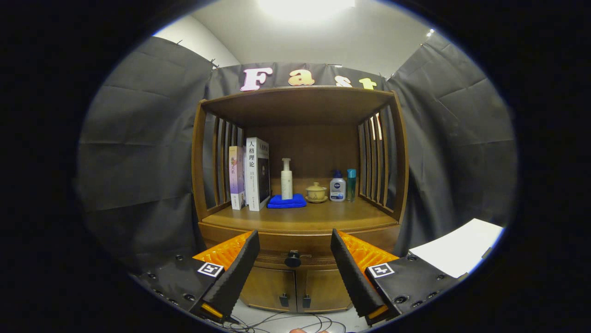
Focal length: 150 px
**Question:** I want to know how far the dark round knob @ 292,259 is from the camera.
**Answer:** 269 millimeters.

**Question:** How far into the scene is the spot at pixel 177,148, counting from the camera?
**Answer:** 707 millimeters.

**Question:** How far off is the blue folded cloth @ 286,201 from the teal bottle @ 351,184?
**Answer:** 248 millimeters.

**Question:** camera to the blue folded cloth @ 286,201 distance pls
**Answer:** 504 millimeters.

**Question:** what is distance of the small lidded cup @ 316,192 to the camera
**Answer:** 538 millimeters.

